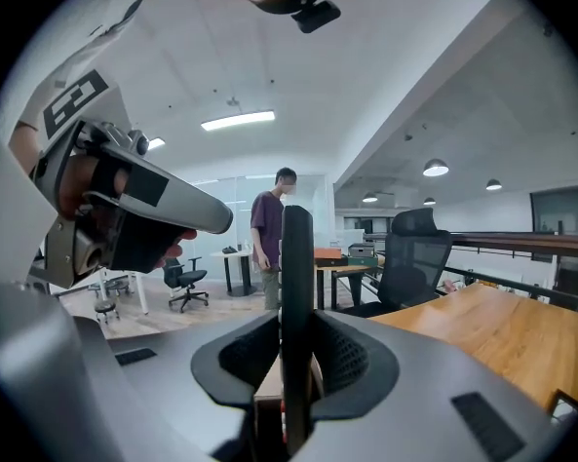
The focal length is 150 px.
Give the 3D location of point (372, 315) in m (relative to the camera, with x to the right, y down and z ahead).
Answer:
(0.667, 0.674, 0.968)

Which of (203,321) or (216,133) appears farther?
(216,133)

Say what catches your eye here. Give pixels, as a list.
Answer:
- remote (295,268)

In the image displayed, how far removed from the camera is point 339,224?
5101 mm

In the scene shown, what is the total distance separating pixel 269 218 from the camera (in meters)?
1.466

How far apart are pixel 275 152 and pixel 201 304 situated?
3887 mm

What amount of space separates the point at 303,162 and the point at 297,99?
153.5 cm

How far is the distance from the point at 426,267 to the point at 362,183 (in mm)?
4752

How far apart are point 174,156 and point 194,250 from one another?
2692 mm

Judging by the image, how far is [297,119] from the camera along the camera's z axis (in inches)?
109.59

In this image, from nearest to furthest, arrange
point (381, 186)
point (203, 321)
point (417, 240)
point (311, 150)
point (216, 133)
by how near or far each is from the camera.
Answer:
point (417, 240)
point (203, 321)
point (216, 133)
point (311, 150)
point (381, 186)

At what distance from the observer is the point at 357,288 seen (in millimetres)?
1235

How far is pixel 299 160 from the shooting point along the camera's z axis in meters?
3.606

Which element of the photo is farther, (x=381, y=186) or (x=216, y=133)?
(x=381, y=186)

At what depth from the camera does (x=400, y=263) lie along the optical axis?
997mm

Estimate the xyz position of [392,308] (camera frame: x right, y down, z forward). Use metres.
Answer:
(0.858, 0.645, 0.970)

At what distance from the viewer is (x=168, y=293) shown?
8.497ft

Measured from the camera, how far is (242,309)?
7.306ft
